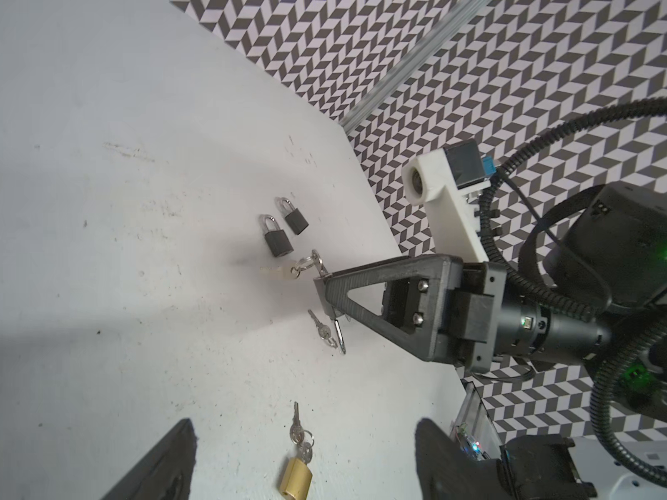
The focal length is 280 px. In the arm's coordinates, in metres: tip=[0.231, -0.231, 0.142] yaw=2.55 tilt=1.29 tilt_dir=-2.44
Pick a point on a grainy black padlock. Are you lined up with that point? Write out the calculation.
Grainy black padlock: at (276, 238)
Going straight down, the gripper lands at: (149, 479)
Error right in the picture ≈ 0.067 m
Error up in the picture ≈ 0.228 m
Picture right, in the arm's axes = (cos(yaw), sin(yaw)) = (cos(2.55), sin(2.55)) = (-0.830, 0.558)
Picture up, in the arm's axes = (-sin(yaw), cos(yaw)) = (-0.558, -0.830)
Move = error right × picture right + error up × picture up = 0.067 × (-0.830, 0.558) + 0.228 × (-0.558, -0.830) = (-0.183, -0.152) m
Goal = tip + move = (0.231, -0.231) + (-0.183, -0.152) = (0.048, -0.383) m
Length of the move = √((-0.183)² + (-0.152)²) = 0.238 m
Lined up (within 0.02 m)? 0.238 ≥ 0.02, so no
